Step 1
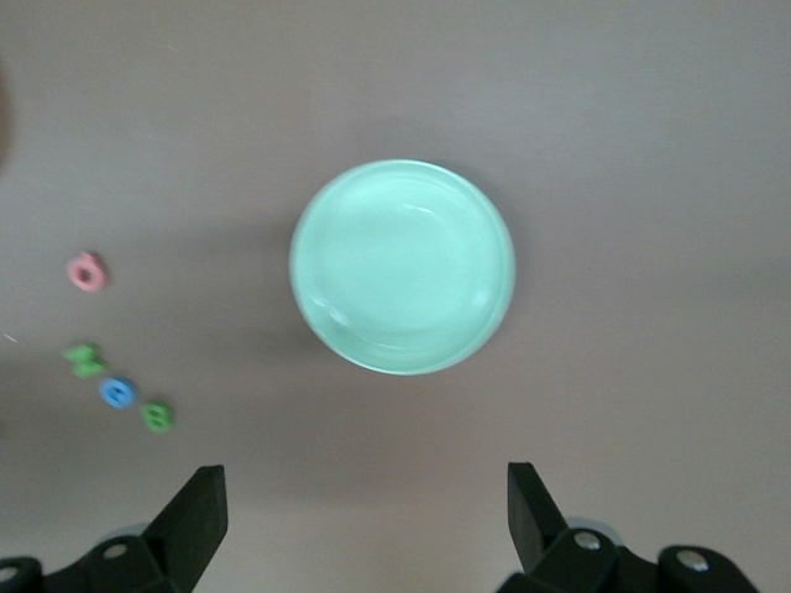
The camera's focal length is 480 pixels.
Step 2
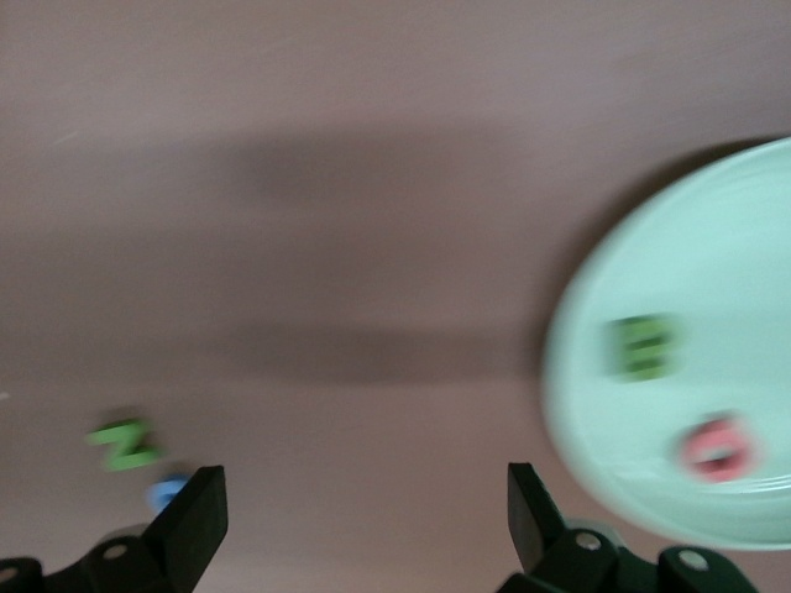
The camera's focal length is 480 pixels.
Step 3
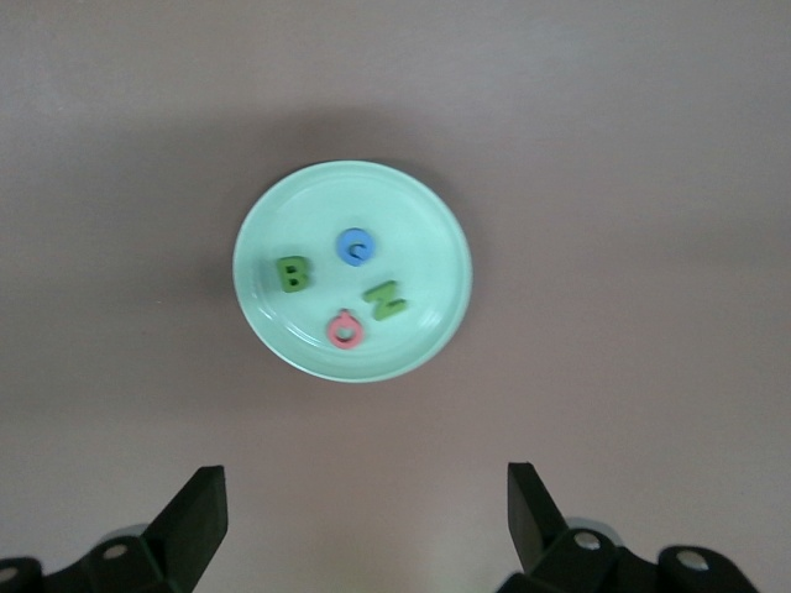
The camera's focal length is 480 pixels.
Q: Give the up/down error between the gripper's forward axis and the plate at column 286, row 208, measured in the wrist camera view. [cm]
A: 10.7cm up
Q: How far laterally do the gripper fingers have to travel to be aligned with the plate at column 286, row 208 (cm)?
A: 8.1cm left
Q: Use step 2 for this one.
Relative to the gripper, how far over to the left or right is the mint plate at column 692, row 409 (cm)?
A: 16.0cm right
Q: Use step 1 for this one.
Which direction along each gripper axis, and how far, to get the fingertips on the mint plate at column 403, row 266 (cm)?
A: 1.9cm right; 5.6cm up; 30.1cm forward
